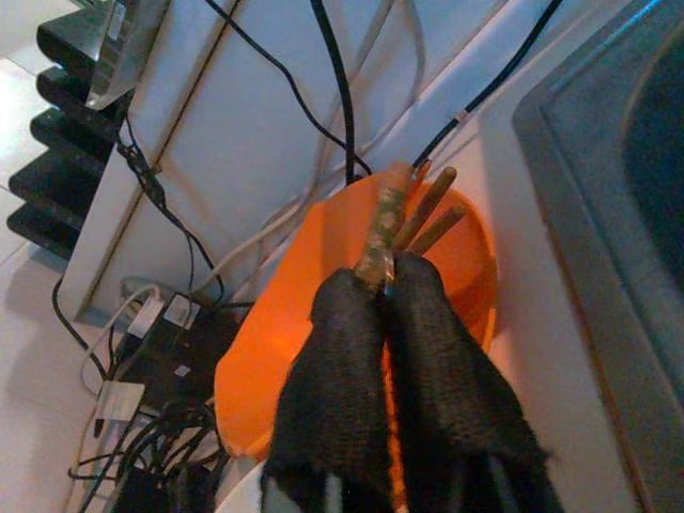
point (383,96) z distance from camera (cm)	35.2
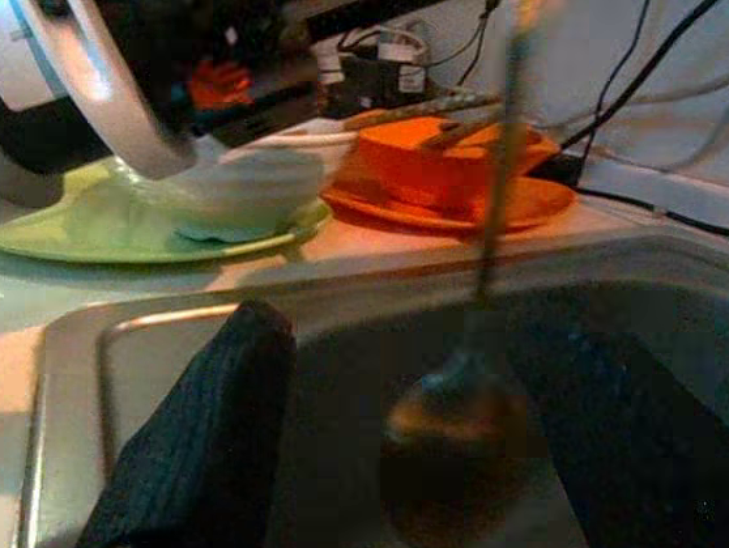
point (103,264) z distance from camera (cm)	27.4
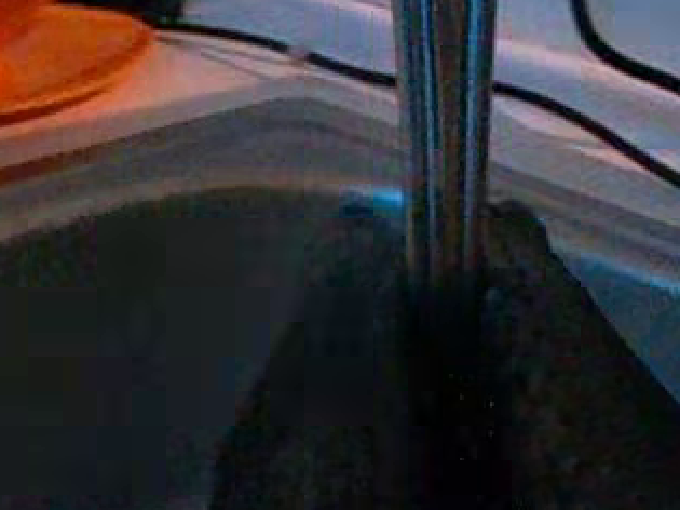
point (575,294) z distance from camera (cm)	7.5
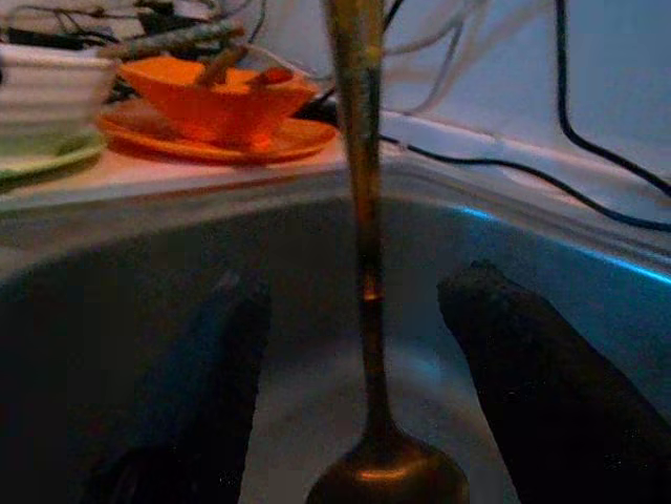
point (121,176) z distance from camera (cm)	27.8
